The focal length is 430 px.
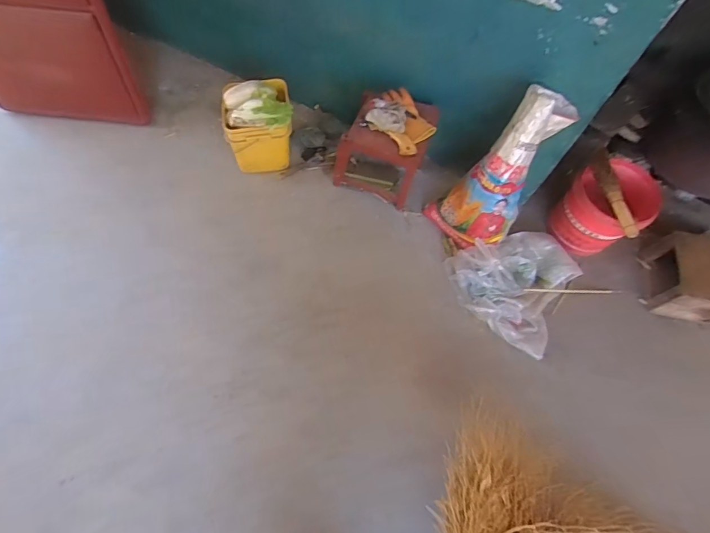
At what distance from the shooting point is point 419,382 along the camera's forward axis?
144.8cm

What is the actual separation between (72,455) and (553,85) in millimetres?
1873

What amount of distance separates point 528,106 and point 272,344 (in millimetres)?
1098

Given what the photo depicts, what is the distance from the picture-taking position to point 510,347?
5.135 feet

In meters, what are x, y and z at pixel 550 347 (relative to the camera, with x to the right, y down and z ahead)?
(0.679, 0.284, 1.605)

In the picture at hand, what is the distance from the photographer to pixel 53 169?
1.633 m

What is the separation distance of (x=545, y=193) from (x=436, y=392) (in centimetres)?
100.4

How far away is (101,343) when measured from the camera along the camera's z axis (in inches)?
53.74

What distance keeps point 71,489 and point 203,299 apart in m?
0.676

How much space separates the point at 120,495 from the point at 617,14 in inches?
75.13

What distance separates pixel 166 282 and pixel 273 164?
66.3 cm

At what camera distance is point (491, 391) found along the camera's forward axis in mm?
1480

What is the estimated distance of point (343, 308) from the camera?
1567mm

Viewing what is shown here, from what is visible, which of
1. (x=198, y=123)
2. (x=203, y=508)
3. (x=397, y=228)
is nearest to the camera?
(x=203, y=508)

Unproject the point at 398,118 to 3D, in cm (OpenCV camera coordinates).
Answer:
(13.9, -49.8, 148.4)

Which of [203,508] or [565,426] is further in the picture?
[565,426]

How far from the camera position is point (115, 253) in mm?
1479

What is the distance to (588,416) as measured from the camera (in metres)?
1.759

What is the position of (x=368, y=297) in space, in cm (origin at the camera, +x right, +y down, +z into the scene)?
(4.4, 11.2, 157.3)

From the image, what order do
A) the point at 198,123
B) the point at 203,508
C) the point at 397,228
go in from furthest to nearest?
the point at 198,123
the point at 397,228
the point at 203,508

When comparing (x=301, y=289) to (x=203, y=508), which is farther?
(x=301, y=289)

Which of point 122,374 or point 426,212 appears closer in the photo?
point 122,374

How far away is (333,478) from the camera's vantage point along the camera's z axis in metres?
1.287
